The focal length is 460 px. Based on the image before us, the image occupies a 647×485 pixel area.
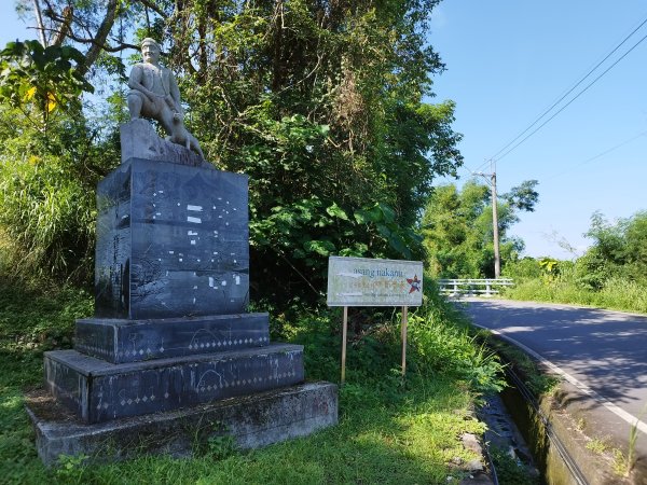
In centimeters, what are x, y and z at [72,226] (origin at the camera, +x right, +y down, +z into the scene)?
(-360, -22, 656)

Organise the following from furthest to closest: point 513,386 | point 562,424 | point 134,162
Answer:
point 513,386
point 562,424
point 134,162

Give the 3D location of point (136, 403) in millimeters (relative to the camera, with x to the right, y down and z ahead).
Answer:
(-1251, 1078, 3057)

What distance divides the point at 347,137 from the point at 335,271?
3173mm

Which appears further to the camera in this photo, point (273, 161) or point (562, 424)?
point (273, 161)

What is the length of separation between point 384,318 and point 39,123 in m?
6.32

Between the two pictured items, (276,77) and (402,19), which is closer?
(276,77)

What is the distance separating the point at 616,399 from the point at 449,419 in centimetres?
266

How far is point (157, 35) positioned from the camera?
8.48m

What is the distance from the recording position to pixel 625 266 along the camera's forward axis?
1736cm

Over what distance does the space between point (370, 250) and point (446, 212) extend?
110 feet

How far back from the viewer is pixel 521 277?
24.5 m

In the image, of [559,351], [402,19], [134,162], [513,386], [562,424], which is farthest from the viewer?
[402,19]

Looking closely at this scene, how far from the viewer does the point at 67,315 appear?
19.1 ft

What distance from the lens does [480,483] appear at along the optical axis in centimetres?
298

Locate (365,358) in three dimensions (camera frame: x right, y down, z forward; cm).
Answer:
(49, 137, 541)

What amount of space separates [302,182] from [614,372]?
209 inches

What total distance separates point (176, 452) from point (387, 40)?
22.2 ft

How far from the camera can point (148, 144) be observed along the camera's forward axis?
3904 mm

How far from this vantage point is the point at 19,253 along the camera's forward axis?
253 inches

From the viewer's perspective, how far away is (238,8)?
732 cm

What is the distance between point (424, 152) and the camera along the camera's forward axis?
1435cm

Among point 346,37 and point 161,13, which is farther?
point 161,13
